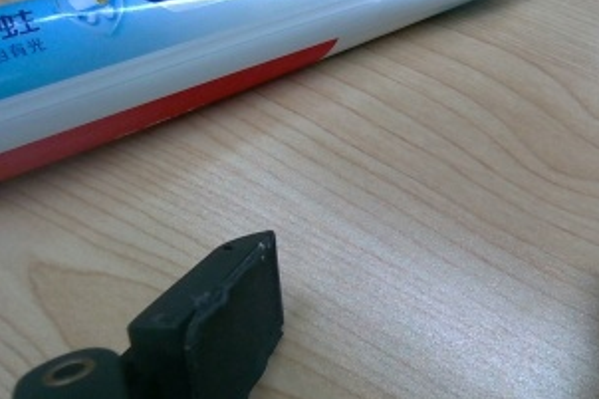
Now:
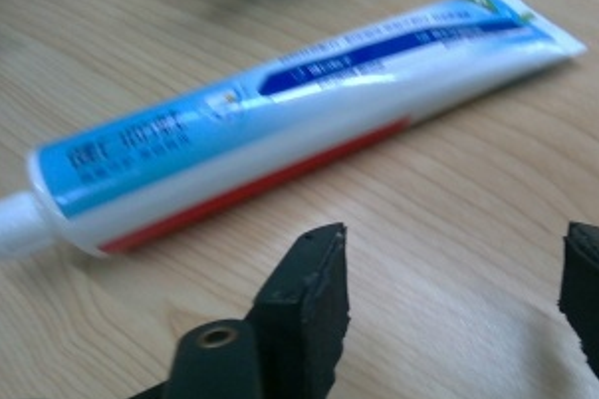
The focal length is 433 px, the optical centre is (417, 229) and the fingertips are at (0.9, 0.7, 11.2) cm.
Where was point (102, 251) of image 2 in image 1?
out of view
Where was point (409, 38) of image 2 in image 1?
out of view
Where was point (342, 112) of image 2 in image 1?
[250, 26]
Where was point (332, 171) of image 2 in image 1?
[243, 104]
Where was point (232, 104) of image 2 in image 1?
[104, 7]
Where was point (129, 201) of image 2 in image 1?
out of view
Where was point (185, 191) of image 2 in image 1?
[44, 114]
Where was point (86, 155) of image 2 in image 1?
out of view
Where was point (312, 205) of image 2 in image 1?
[220, 142]
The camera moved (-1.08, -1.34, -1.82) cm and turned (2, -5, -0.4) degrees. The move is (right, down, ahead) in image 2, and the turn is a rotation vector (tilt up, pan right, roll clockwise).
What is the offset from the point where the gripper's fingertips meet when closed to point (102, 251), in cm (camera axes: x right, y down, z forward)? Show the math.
Same point in image 1: out of view, so can't triangulate
Estimated depth ≈ 13.2 cm
Right of the camera = (x - centre x) × depth / focal length = (102 - 417) × 13.2 / 433 = -9.6 cm
Down from the camera = (y - centre y) × depth / focal length = (251 - 229) × 13.2 / 433 = 0.7 cm
From the fingertips = (right, down, depth) - fingertips = (-9.6, 0.7, 13.2) - (0.9, 0.7, 11.2) = (-10.5, 0.0, 2.0) cm
Is that point where the fingertips would close? no
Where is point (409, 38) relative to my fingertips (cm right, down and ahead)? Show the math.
Same point in image 1: out of view, so can't triangulate
Estimated depth ≈ 15.5 cm
Right of the camera = (x - centre x) × depth / focal length = (409 - 417) × 15.5 / 433 = -0.3 cm
Down from the camera = (y - centre y) × depth / focal length = (38 - 229) × 15.5 / 433 = -6.8 cm
From the fingertips = (right, down, depth) - fingertips = (-0.3, -6.8, 15.5) - (0.9, 0.7, 11.2) = (-1.2, -7.5, 4.3) cm
Is that point where the fingertips would close? no
